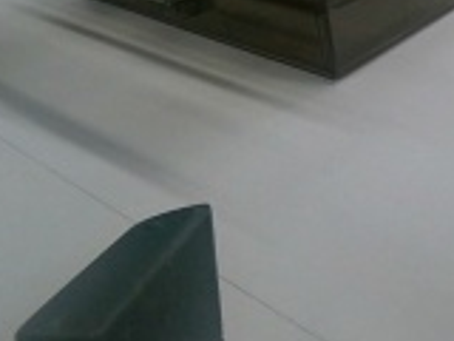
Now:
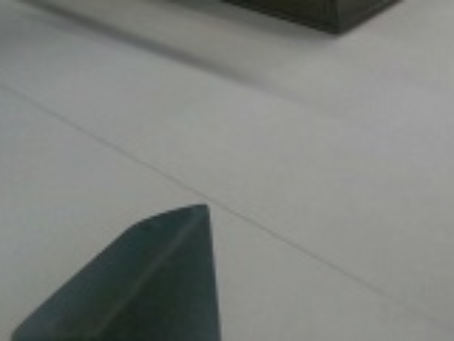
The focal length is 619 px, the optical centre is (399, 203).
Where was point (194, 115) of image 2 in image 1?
[187, 165]
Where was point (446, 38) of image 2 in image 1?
[445, 82]
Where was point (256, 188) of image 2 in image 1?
[247, 248]
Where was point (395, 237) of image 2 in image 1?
[389, 304]
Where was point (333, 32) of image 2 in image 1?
[330, 77]
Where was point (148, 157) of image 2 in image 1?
[139, 211]
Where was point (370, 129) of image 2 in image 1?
[365, 182]
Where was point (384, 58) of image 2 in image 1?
[381, 104]
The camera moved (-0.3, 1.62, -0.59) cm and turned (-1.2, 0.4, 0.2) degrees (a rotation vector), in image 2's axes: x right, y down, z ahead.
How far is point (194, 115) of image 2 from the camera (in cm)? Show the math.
Same point in image 1: (187, 165)
Lens distortion: small
With the camera's turn undone = (187, 165) rotated by (1.2, -0.4, -0.2) degrees = (182, 153)
Disparity in y = 153 - 115 = 38 px
Pixels from centre = 153 - 203 = -50 px
Depth = (focal length * move down - pixels from centre * move ahead) / disparity = (619 * 1.62 - (-50) * (-0.59)) / 38 = (1002.78 - 29.5) / 38 = 973.28 / 38 = 25.6 cm
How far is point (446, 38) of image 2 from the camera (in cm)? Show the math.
Same point in image 1: (445, 82)
Lens distortion: small
With the camera's turn undone = (445, 82) rotated by (1.2, -0.4, -0.2) degrees = (440, 68)
Disparity in y = 68 - 38 = 30 px
Pixels from centre = 68 - 203 = -135 px
Depth = (focal length * move down - pixels from centre * move ahead) / disparity = (619 * 1.62 - (-135) * (-0.59)) / 30 = (1002.78 - 79.65) / 30 = 923.13 / 30 = 30.8 cm
